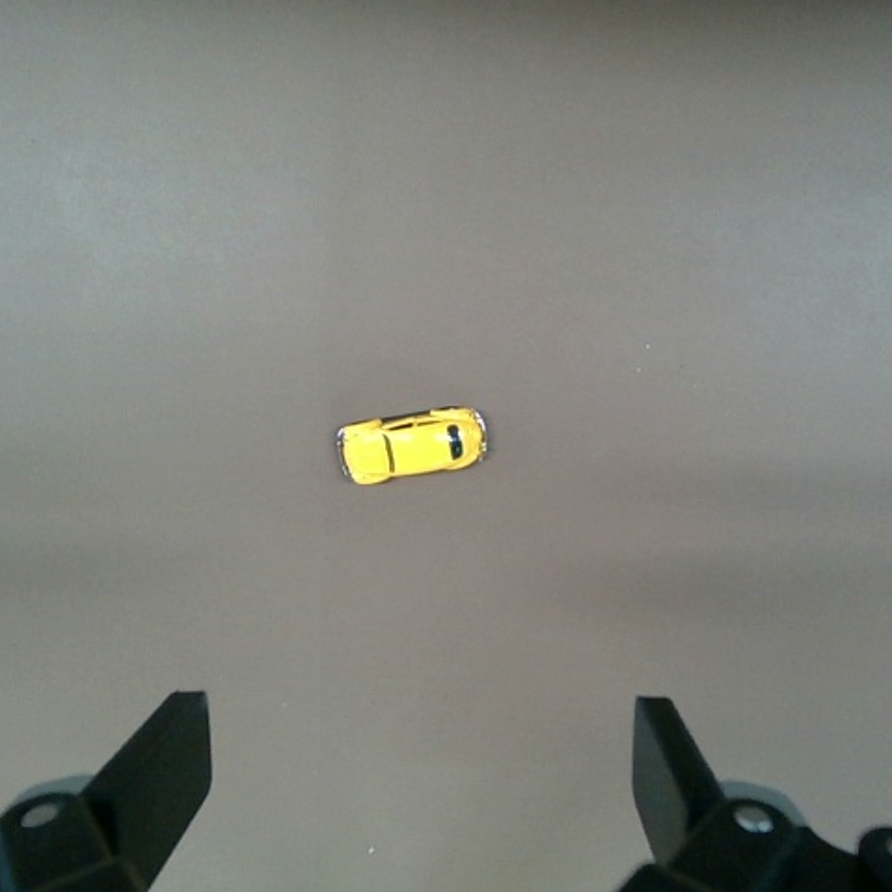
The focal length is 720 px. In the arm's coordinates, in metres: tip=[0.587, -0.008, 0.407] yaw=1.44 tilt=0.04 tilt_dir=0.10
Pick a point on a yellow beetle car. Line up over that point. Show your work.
Yellow beetle car: pixel (444, 438)
Spot straight below the gripper: (450, 451)
Error right in the image ≈ -0.004 m
Error up in the image ≈ 0.010 m
Image right, in the arm's axes = (cos(yaw), sin(yaw)) = (cos(1.44), sin(1.44)) = (0.130, 0.991)
Image up, in the arm's axes = (-sin(yaw), cos(yaw)) = (-0.991, 0.130)
Move = error right · image right + error up · image up = -0.004 · (0.130, 0.991) + 0.010 · (-0.991, 0.130) = (-0.010, -0.003) m
Target = tip + move = (0.587, -0.008) + (-0.010, -0.003) = (0.577, -0.011) m
Distance to move = √((-0.010)² + (-0.003)²) = 0.010 m
Already lined up (within 0.02 m)? 0.010 < 0.02, so yes
